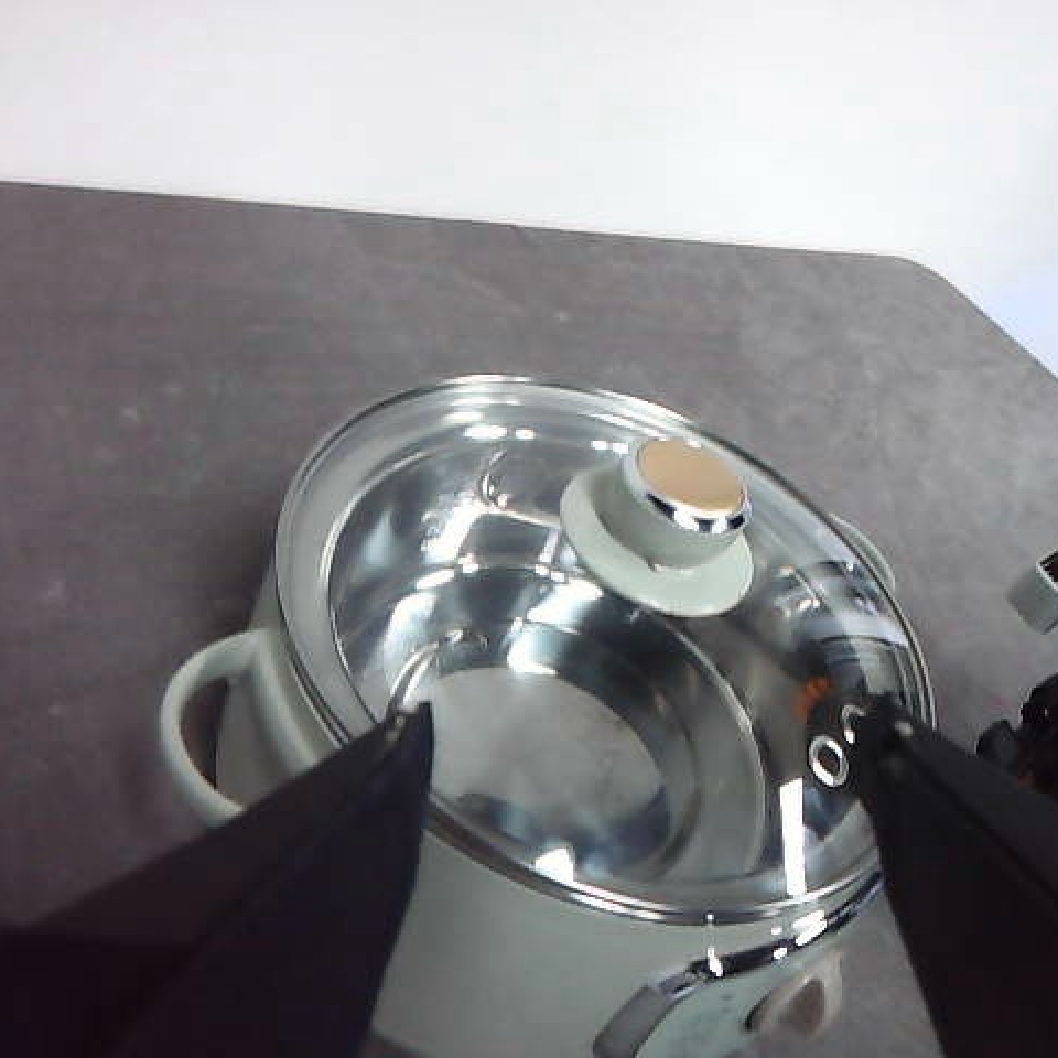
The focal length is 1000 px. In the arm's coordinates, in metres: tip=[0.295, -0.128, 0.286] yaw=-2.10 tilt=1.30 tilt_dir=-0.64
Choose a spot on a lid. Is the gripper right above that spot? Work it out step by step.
Lid: pixel (589, 640)
Where the gripper would land: below the image
Offset right in the image: about 0.050 m
Offset up in the image: about 0.240 m
Image right, in the arm's axes = (cos(yaw), sin(yaw)) = (cos(-2.10), sin(-2.10)) = (-0.505, -0.863)
Image up, in the arm's axes = (-sin(yaw), cos(yaw)) = (0.863, -0.505)
Move = offset right * image right + offset up * image up = 0.050 * (-0.505, -0.863) + 0.240 * (0.863, -0.505) = (0.182, -0.164) m
Target = tip + move = (0.295, -0.128) + (0.182, -0.164) = (0.477, -0.292) m
Distance to move = sqrt(0.182^2 + (-0.164)^2) = 0.245 m
Lined up (within 0.02 m)? 0.245 >= 0.02, so no
